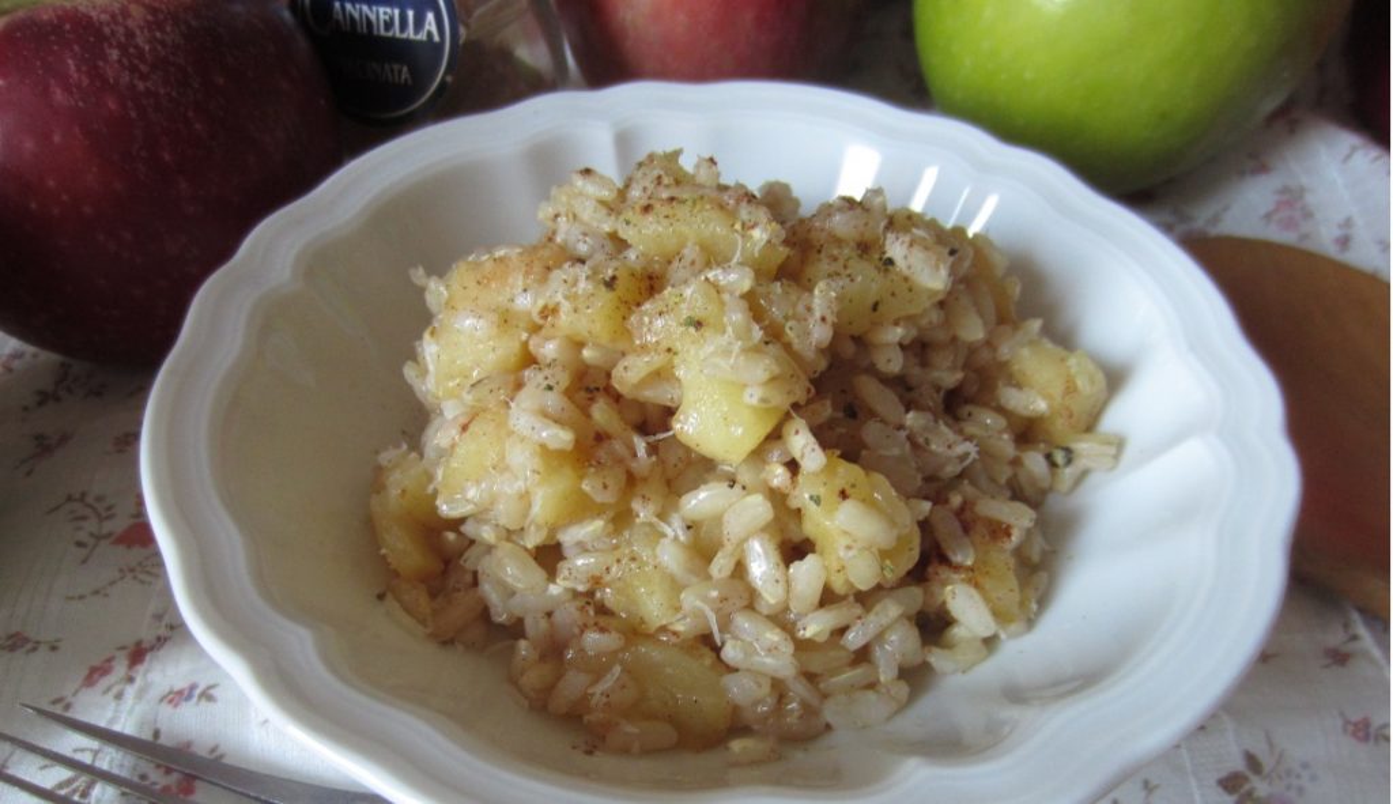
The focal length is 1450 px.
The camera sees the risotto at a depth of two hundred ten millimetres.
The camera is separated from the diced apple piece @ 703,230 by two hundred twenty millimetres.
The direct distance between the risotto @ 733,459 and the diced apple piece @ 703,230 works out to thirty-six millimetres.
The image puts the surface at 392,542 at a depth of two hundred twenty-seven millimetres.
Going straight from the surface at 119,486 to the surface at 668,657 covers one hundred twenty-one millimetres.
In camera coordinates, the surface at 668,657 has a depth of two hundred fourteen millimetres.
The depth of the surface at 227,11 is two hundred seventy-four millimetres.
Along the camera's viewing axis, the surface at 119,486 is two hundred seventy-two millimetres out.
